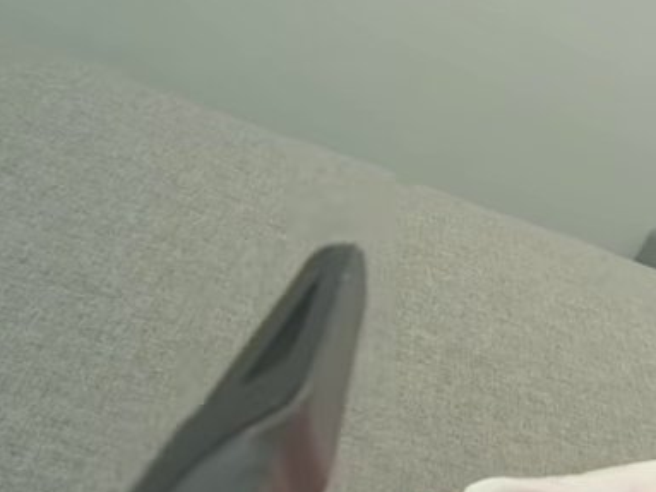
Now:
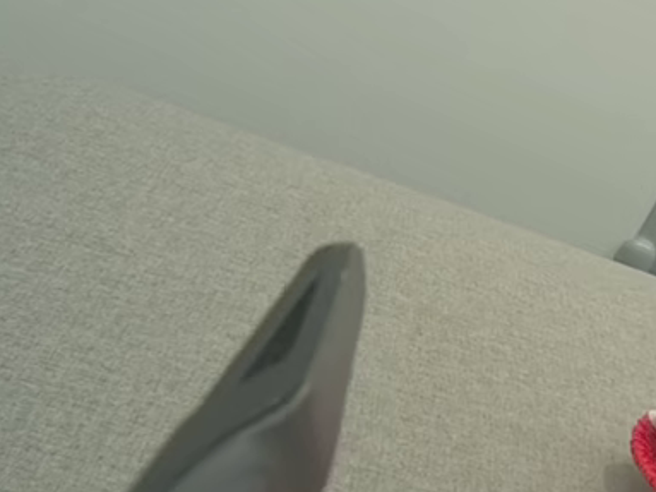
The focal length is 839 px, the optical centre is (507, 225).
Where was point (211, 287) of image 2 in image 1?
[210, 333]
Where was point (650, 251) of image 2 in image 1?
out of view
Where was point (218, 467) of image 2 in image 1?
on the gripper
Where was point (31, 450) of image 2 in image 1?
out of view
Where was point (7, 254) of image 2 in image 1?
out of view
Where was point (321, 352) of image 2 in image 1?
on the gripper
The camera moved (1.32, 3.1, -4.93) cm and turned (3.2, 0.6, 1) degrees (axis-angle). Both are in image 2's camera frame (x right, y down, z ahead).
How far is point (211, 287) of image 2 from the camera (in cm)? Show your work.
Same point in image 1: (210, 333)
Lens distortion: small
With the camera's turn undone = (210, 333) rotated by (-3.2, -0.6, -1) degrees = (200, 387)
Shift in y = 387 - 287 = 100 px
Pixels from centre = 387 - 225 = 162 px
Depth = (focal length * move down - pixels from centre * move ahead) / shift = (839 * 3.1 - 162 * (-4.93)) / 100 = (2600.9 - (-798.66)) / 100 = 3399.56 / 100 = 34.0 cm
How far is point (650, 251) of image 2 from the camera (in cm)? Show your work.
Same point in image 1: out of view, so can't triangulate
Depth ~ 86.4 cm
